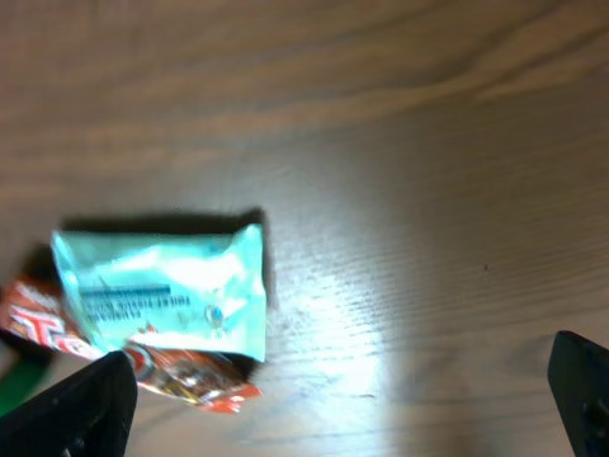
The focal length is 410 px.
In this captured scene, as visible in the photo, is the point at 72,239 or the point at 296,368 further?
the point at 296,368

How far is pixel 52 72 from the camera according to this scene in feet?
0.795

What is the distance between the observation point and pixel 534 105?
0.233 metres

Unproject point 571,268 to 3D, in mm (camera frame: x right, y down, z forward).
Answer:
(183, 27, 269)

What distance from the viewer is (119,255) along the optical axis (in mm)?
272

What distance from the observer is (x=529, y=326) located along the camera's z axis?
28.8 cm

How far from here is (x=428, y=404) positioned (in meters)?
0.319

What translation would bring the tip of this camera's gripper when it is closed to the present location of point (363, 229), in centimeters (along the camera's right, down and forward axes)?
(3.3, -3.4, 17.3)

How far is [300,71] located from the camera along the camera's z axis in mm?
234

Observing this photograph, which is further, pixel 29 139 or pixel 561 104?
pixel 29 139

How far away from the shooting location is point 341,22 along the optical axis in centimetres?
22.3

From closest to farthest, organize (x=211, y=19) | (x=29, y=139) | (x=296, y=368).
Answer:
(x=211, y=19), (x=29, y=139), (x=296, y=368)

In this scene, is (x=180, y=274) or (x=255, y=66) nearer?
(x=255, y=66)

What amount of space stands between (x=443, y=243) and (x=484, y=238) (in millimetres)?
27

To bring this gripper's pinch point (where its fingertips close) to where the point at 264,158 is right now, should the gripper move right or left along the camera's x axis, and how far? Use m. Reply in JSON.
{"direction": "left", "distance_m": 0.030}

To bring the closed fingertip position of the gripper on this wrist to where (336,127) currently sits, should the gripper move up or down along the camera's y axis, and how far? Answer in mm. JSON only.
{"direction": "up", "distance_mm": 95}

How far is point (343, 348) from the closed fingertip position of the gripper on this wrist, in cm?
21.7

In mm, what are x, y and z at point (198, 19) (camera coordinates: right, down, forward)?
(-57, -114, 227)

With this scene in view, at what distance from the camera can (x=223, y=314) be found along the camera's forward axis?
28.3 centimetres

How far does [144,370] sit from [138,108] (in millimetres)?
175

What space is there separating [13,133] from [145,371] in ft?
0.567

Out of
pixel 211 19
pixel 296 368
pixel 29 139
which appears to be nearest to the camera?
pixel 211 19

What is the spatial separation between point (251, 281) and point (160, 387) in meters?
0.103

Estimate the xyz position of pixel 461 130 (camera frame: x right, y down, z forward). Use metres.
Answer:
(0.094, -0.059, 0.241)

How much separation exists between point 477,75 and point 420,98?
0.034 meters

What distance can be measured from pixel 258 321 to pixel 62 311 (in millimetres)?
127

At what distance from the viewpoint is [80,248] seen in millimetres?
273
